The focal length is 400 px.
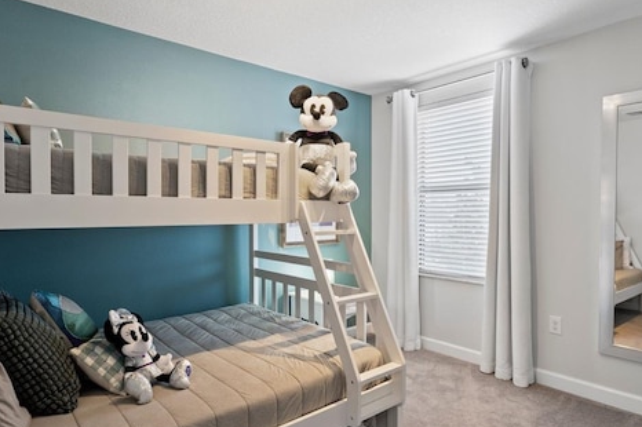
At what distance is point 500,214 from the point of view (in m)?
2.96

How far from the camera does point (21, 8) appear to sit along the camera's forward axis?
2.03m

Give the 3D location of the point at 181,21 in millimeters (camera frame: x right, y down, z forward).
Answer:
(-849, -1158, 2327)

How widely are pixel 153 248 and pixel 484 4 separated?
2436mm

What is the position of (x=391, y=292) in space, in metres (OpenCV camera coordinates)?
(0.61, 0.70, 3.64)

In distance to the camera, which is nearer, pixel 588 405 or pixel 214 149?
pixel 214 149

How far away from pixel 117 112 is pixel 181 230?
85 cm

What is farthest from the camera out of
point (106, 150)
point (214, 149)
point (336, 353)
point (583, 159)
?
point (583, 159)

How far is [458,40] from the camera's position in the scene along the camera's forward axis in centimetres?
276

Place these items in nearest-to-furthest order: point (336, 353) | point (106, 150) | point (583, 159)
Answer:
point (336, 353), point (106, 150), point (583, 159)

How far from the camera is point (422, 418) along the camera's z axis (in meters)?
2.41

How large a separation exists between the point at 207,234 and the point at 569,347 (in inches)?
101

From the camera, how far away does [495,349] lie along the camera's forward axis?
3.06m

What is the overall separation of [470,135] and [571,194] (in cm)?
85

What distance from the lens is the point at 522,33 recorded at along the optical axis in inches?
106

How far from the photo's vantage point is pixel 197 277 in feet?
8.98

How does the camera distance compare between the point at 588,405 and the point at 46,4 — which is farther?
the point at 588,405

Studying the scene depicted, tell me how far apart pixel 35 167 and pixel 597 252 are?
3065 mm

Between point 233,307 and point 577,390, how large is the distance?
2.32 meters

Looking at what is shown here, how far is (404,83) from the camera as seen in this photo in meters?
3.65

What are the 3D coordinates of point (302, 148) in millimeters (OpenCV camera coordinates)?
(-116, -376, 2292)

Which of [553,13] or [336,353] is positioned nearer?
[336,353]

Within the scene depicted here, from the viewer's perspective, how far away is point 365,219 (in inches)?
156
